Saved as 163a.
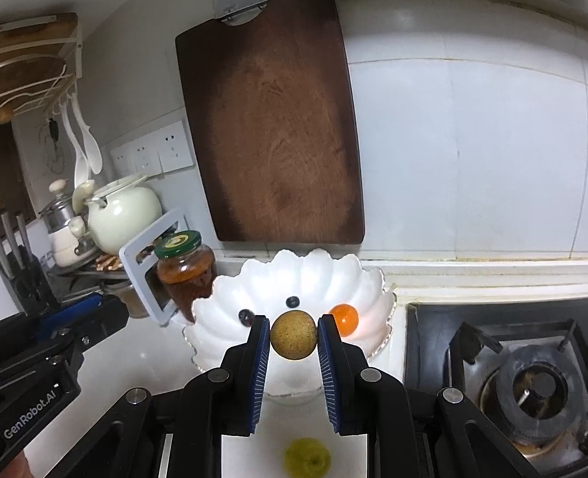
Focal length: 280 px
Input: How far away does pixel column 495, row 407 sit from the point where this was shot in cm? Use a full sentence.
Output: Seen from the camera, pixel column 495, row 407 lies at a depth of 17.9 centimetres.
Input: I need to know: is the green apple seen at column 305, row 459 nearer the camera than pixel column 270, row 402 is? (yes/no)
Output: Yes
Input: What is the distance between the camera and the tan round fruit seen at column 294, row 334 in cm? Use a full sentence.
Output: Seen from the camera, the tan round fruit seen at column 294, row 334 lies at a depth of 11.3 centimetres.
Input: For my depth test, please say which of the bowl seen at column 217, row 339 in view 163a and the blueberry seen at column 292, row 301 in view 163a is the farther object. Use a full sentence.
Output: In terms of distance to the camera, between the bowl seen at column 217, row 339 in view 163a and the blueberry seen at column 292, row 301 in view 163a the larger belongs to the blueberry.
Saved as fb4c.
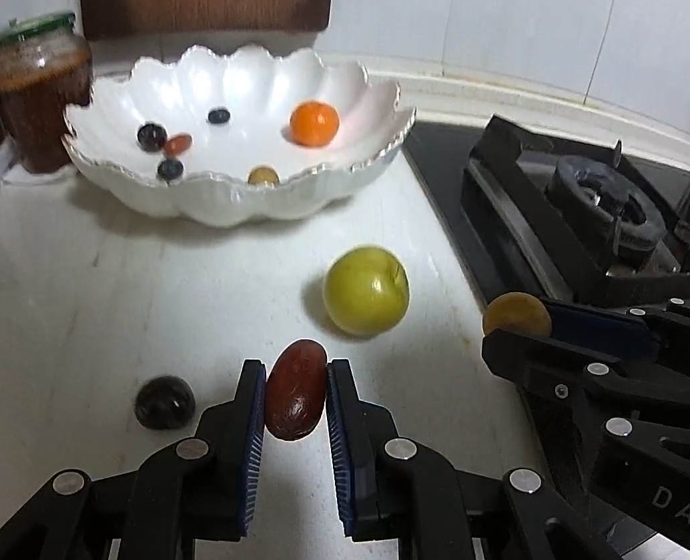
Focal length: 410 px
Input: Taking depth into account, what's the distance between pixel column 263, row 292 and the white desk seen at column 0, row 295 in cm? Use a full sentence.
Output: Measured point to point, pixel column 263, row 292 and the white desk seen at column 0, row 295 are 19.0 centimetres apart.
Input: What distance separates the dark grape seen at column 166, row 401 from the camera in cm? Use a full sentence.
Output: From the viewpoint of this photo, the dark grape seen at column 166, row 401 is 16.7 centimetres away.
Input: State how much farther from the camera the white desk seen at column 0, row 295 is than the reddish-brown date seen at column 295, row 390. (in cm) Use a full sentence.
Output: The additional distance from the camera to the white desk seen at column 0, row 295, beyond the reddish-brown date seen at column 295, row 390, is 9.7 centimetres.
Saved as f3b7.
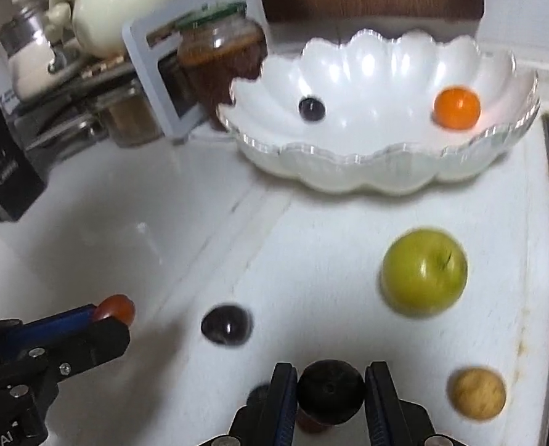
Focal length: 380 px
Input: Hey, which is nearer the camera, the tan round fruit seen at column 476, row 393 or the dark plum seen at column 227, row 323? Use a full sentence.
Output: From the camera's viewpoint, the closer of the tan round fruit seen at column 476, row 393 and the dark plum seen at column 227, row 323 is the tan round fruit.
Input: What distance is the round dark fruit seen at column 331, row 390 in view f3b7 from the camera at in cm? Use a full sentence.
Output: Looking through the camera, the round dark fruit seen at column 331, row 390 in view f3b7 is about 11.1 centimetres away.
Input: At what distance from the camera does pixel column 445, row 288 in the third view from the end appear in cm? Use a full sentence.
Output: The depth of pixel column 445, row 288 in the third view from the end is 41.1 centimetres.
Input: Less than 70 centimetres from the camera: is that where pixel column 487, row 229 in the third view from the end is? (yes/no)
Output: Yes
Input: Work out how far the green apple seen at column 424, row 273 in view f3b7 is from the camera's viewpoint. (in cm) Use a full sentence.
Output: The depth of the green apple seen at column 424, row 273 in view f3b7 is 17.9 centimetres.
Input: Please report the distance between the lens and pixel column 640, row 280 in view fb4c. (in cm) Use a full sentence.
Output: Measured from the camera, pixel column 640, row 280 in view fb4c is 22.8 centimetres away.
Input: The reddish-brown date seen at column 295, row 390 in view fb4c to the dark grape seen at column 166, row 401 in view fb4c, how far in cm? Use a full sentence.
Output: The reddish-brown date seen at column 295, row 390 in view fb4c and the dark grape seen at column 166, row 401 in view fb4c sit about 8.9 centimetres from each other.
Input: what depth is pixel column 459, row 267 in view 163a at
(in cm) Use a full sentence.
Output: The distance between the lens and pixel column 459, row 267 in view 163a is 39.6 centimetres.
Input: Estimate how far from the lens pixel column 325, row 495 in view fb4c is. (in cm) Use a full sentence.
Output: The z-distance from the camera to pixel column 325, row 495 in view fb4c is 16.9 centimetres.
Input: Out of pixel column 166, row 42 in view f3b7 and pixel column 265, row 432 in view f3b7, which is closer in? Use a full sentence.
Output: Weighing pixel column 166, row 42 in view f3b7 against pixel column 265, row 432 in view f3b7 for camera distance, the nearer is pixel column 265, row 432 in view f3b7.
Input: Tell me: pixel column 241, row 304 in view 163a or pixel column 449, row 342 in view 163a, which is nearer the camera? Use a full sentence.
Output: Checking pixel column 241, row 304 in view 163a against pixel column 449, row 342 in view 163a, the one with less depth is pixel column 449, row 342 in view 163a.
